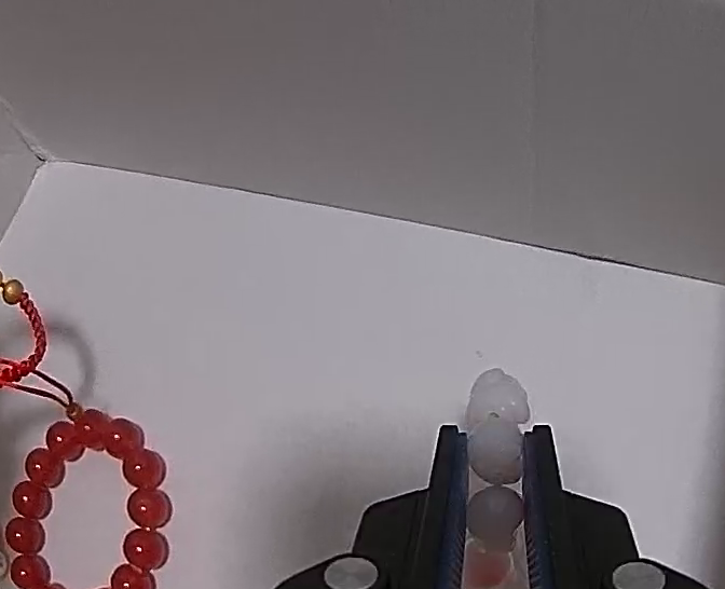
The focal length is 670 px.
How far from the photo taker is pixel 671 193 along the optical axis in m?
0.176

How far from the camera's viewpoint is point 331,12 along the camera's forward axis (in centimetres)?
16.3

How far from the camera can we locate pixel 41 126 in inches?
10.64

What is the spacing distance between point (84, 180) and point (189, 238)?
7.2 cm

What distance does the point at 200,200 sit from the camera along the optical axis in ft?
0.872

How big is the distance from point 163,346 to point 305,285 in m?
0.059

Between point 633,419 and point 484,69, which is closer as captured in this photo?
point 484,69

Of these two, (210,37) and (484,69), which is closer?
(484,69)

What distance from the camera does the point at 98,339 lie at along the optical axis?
0.812ft

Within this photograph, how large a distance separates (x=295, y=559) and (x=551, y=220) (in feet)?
0.448

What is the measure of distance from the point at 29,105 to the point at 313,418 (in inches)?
7.20

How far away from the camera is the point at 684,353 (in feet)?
0.649

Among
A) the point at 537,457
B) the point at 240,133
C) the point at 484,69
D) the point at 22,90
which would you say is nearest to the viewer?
the point at 537,457

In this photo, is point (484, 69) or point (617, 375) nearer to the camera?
point (484, 69)

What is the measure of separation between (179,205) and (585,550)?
0.227m

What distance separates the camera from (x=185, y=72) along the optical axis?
206 mm

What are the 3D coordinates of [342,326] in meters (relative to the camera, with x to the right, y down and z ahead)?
(-0.007, 0.011, 0.228)

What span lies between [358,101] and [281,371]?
0.093m

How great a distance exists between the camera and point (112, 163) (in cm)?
27.9

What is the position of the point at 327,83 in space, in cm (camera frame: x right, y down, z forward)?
(-1.2, -6.1, 18.9)

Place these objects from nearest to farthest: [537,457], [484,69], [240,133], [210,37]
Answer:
1. [537,457]
2. [484,69]
3. [210,37]
4. [240,133]

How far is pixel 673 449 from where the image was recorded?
0.185 m

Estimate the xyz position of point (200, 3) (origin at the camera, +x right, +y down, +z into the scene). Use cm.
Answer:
(-5.0, -8.2, 17.5)
